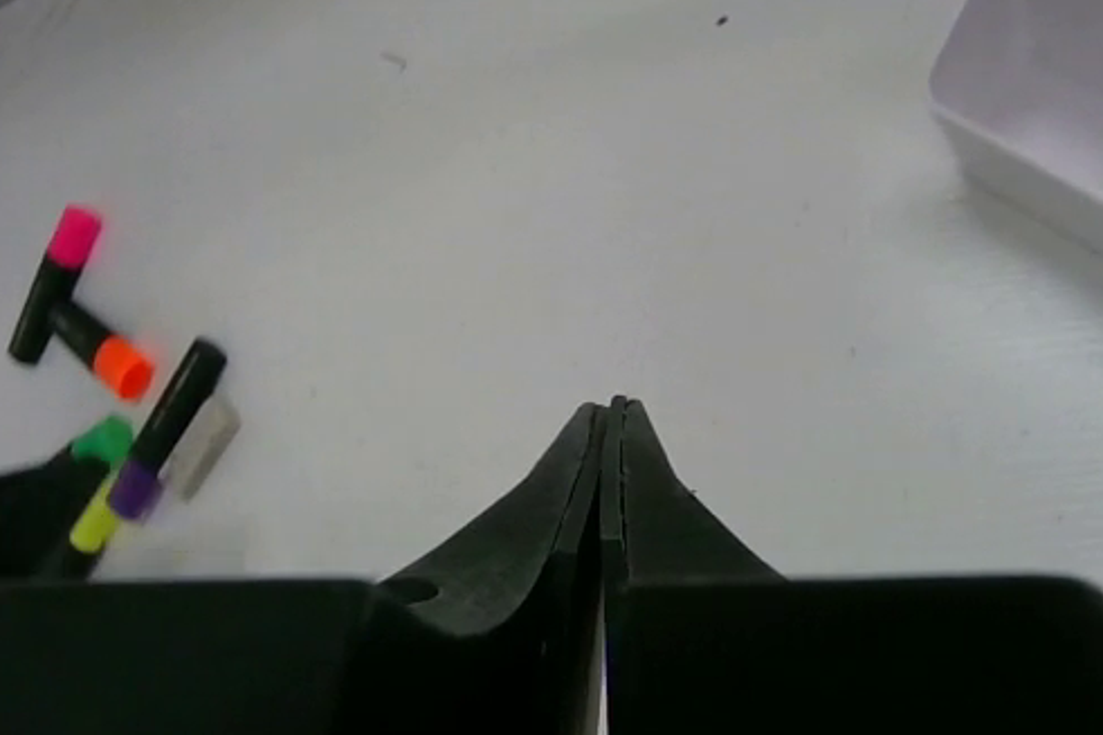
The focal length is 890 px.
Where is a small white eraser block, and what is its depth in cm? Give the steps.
Location: (214, 428)
Endpoints: (171, 491), (230, 403)
Apparent span = √((230 − 171)² + (491 − 403)²) = 106 px
Actual span ≈ 5.7 cm
Distance = focal length × actual span ÷ apparent span = 890 × 5.7 ÷ 106 = 47.9 cm
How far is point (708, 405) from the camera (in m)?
0.346
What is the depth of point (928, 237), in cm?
31.8
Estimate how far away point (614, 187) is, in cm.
38.3
